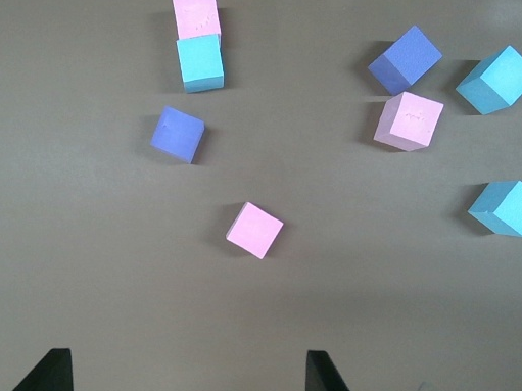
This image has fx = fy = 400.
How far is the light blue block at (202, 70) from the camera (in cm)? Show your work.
Real span ≈ 7.4 cm
Edge pixels: (197, 36), (205, 90)
Apparent span = √((205 - 197)² + (90 - 36)²) = 55 px
Distance from the camera = focal length · real span / apparent span = 400 · 7.4 / 55 = 53.8 cm
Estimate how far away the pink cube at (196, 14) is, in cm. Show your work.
Real span ≈ 5.9 cm
Edge pixels: (176, 18), (217, 11)
Apparent span = √((217 - 176)² + (18 - 11)²) = 42 px
Distance from the camera = focal length · real span / apparent span = 400 · 5.9 / 42 = 56.2 cm
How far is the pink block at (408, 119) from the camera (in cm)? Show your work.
Real span ≈ 7.7 cm
Edge pixels: (399, 148), (417, 96)
Apparent span = √((417 - 399)² + (148 - 96)²) = 55 px
Distance from the camera = focal length · real span / apparent span = 400 · 7.7 / 55 = 56.0 cm
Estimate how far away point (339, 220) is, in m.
0.630
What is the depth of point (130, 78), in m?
0.618
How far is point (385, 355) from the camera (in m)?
0.644
